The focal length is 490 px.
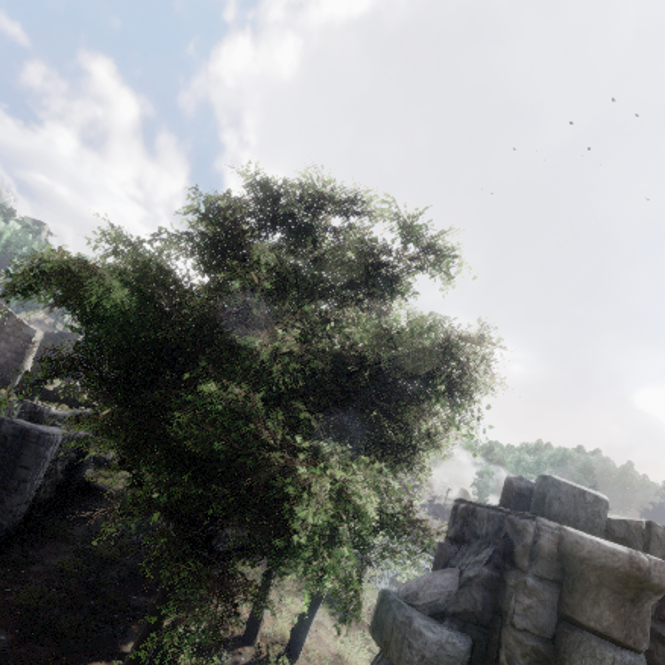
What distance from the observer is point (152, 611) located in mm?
8271

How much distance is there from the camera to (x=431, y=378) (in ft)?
26.4

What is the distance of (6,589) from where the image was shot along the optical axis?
11192 millimetres

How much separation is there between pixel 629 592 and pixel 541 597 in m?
0.55

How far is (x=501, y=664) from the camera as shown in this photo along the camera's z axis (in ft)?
10.5

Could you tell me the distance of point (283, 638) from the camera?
1236cm

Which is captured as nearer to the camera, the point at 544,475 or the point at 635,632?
the point at 635,632

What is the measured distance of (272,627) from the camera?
42.1 feet

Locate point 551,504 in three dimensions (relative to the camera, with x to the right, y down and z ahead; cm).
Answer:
(172, 135, 374)

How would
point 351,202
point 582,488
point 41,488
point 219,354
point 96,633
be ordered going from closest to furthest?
1. point 582,488
2. point 219,354
3. point 351,202
4. point 96,633
5. point 41,488

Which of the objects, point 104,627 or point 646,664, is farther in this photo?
point 104,627

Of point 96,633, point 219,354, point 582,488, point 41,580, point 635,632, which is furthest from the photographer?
point 41,580

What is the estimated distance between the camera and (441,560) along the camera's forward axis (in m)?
4.37

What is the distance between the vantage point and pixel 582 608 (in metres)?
3.19

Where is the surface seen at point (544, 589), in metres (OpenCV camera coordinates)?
(1.47, 1.78, 3.31)

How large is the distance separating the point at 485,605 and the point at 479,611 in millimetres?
63

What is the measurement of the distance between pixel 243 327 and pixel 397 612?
145 inches

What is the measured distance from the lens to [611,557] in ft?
10.4

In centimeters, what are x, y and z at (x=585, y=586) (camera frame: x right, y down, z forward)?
(172, 172, 324)

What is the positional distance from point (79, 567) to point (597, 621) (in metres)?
13.5

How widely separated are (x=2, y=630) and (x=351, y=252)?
33.6 feet

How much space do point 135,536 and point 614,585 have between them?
1553 centimetres
